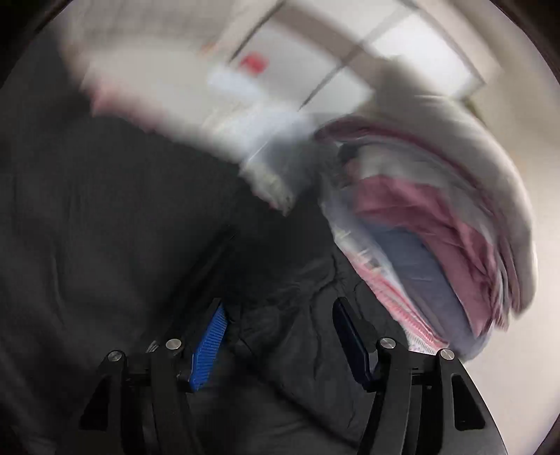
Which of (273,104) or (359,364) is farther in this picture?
(273,104)

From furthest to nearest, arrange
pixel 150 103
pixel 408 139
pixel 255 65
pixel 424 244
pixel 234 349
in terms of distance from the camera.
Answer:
1. pixel 255 65
2. pixel 424 244
3. pixel 408 139
4. pixel 150 103
5. pixel 234 349

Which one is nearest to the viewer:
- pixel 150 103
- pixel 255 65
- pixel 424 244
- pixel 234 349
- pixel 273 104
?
pixel 234 349

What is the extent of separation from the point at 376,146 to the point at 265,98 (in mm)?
633

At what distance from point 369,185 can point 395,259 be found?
0.596 feet

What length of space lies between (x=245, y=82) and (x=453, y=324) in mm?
1180

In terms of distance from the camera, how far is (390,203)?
0.35 metres

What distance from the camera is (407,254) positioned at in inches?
16.19

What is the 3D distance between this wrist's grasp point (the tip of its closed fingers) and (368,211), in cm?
30.7

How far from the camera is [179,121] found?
0.918ft

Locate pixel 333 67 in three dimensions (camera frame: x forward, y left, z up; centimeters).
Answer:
(123.8, -40.2, 137.8)

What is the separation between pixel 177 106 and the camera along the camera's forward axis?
300 millimetres

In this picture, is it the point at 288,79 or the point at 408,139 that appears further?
the point at 288,79

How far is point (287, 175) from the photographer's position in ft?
1.29

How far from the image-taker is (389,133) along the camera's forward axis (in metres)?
0.33

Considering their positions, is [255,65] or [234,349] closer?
[234,349]

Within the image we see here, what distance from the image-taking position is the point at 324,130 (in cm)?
38.5

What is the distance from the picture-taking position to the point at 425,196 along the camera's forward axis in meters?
0.32

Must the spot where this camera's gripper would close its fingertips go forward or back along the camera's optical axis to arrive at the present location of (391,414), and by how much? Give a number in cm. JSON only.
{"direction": "back", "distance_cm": 9.0}

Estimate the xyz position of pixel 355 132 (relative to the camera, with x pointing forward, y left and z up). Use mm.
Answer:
(361, -143, 214)

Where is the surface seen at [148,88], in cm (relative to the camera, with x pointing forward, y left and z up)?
(27.4, 25.5, 29.9)

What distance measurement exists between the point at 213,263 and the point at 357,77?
1.81 metres

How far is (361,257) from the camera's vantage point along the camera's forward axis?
388 millimetres

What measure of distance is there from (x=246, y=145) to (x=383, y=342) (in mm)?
382

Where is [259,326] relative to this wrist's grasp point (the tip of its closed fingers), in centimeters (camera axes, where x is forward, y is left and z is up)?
(4.9, 2.0, -3.5)

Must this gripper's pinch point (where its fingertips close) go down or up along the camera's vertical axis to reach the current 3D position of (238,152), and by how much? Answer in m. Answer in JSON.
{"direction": "up", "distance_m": 0.187}

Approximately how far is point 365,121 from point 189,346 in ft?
1.42
